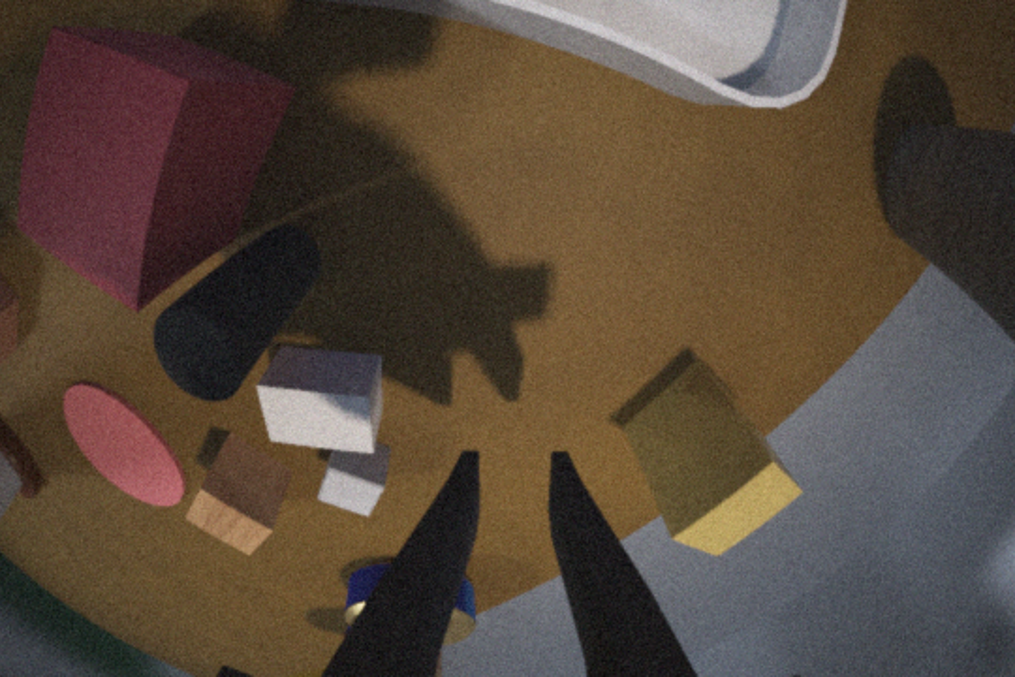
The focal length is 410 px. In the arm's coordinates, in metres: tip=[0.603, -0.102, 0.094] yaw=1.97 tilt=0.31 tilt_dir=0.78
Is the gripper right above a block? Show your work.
Block: at (356, 478)
Going straight down, the gripper lands at: (502, 391)
Error right in the image ≈ -0.060 m
Error up in the image ≈ -0.022 m
Image right, in the arm's axes = (cos(yaw), sin(yaw)) = (cos(1.97), sin(1.97)) = (-0.389, 0.921)
Image up, in the arm's axes = (-sin(yaw), cos(yaw)) = (-0.921, -0.389)
Move = error right × image right + error up × image up = -0.060 × (-0.389, 0.921) + (-0.022) × (-0.921, -0.389) = (0.044, -0.047) m
New position = tip + move = (0.603, -0.102) + (0.044, -0.047) = (0.647, -0.149) m
Length of the move = √(0.044² + (-0.047)²) = 0.064 m
Lined up (within 0.02 m)? 0.064 ≥ 0.02, so no
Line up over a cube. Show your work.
Cube: at (241, 495)
Going straight down, the gripper lands at: (502, 391)
Error right in the image ≈ -0.117 m
Error up in the image ≈ -0.032 m
Image right, in the arm's axes = (cos(yaw), sin(yaw)) = (cos(1.97), sin(1.97)) = (-0.389, 0.921)
Image up, in the arm's axes = (-sin(yaw), cos(yaw)) = (-0.921, -0.389)
Move = error right × image right + error up × image up = -0.117 × (-0.389, 0.921) + (-0.032) × (-0.921, -0.389) = (0.075, -0.095) m
New position = tip + move = (0.603, -0.102) + (0.075, -0.095) = (0.678, -0.197) m
Length of the move = √(0.075² + (-0.095)²) = 0.121 m
Lined up to begin with (within 0.02 m)? 0.121 ≥ 0.02, so no
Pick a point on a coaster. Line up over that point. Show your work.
Coaster: at (123, 444)
Going straight down, the gripper lands at: (502, 391)
Error right in the image ≈ -0.218 m
Error up in the image ≈ -0.032 m
Image right, in the arm's axes = (cos(yaw), sin(yaw)) = (cos(1.97), sin(1.97)) = (-0.389, 0.921)
Image up, in the arm's axes = (-sin(yaw), cos(yaw)) = (-0.921, -0.389)
Move = error right × image right + error up × image up = -0.218 × (-0.389, 0.921) + (-0.032) × (-0.921, -0.389) = (0.114, -0.188) m
New position = tip + move = (0.603, -0.102) + (0.114, -0.188) = (0.717, -0.290) m
Length of the move = √(0.114² + (-0.188)²) = 0.220 m
Lined up to begin with (within 0.02 m)? 0.220 ≥ 0.02, so no
